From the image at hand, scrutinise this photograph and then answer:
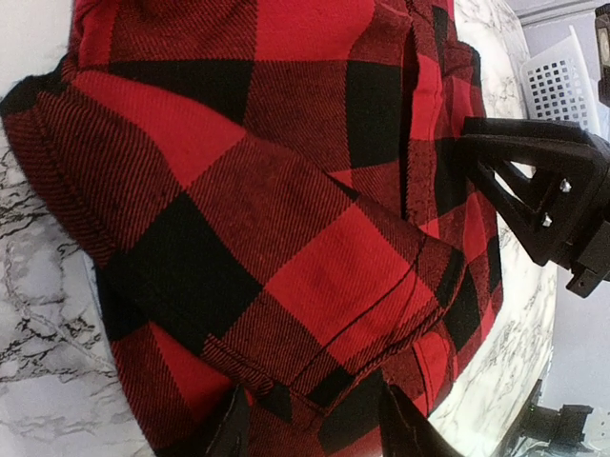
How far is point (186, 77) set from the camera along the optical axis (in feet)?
0.233

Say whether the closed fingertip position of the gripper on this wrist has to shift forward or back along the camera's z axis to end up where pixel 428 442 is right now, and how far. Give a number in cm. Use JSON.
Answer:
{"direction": "back", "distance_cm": 3.4}

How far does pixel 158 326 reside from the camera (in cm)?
7.9

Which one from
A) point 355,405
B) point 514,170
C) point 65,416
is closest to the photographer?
point 65,416

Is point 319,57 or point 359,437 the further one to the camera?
point 359,437

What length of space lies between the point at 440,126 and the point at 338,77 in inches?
3.16

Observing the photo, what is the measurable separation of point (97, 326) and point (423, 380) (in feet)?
0.468

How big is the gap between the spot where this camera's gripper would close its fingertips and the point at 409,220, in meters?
0.085

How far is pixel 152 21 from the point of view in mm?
63

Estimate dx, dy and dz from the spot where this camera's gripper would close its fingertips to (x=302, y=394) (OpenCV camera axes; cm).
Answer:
(-0.4, 0.0, 0.5)

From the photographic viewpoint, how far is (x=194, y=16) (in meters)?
0.066

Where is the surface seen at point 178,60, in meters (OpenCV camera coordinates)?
(-0.033, -0.044, 0.068)

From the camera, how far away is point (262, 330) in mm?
89

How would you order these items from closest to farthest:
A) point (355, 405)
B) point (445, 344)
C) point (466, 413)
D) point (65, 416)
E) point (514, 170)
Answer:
point (65, 416) < point (355, 405) < point (445, 344) < point (514, 170) < point (466, 413)

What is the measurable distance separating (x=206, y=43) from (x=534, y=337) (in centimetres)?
54.6

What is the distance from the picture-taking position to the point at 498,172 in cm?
18.5

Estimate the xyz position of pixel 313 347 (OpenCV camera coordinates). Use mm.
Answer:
(1, 35, 96)

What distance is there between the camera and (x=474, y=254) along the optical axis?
0.634 ft

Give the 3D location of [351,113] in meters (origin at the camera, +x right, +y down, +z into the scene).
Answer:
(0.014, -0.043, 0.107)

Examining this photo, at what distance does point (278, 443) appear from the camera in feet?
0.330

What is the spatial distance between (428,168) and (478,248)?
0.092 metres

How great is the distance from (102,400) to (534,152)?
0.686ft

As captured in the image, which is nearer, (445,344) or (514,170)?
(445,344)

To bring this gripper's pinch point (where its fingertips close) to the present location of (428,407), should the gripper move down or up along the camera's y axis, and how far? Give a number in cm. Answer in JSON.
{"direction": "down", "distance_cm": 3.6}

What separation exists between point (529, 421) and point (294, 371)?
0.582 metres

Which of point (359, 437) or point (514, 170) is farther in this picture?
point (514, 170)

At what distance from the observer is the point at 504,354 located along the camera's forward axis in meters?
0.311
